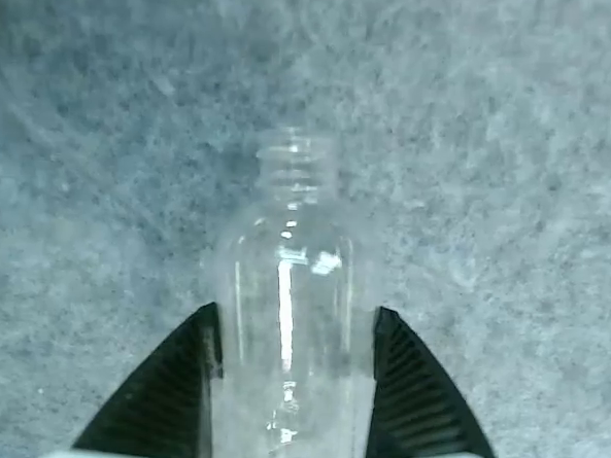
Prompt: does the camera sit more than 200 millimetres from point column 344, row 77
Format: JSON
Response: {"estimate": false}

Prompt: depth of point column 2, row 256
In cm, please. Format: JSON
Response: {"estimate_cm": 13.6}

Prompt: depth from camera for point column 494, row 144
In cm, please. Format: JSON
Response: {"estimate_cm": 12.2}

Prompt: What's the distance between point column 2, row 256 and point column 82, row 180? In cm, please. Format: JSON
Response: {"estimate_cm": 3.5}

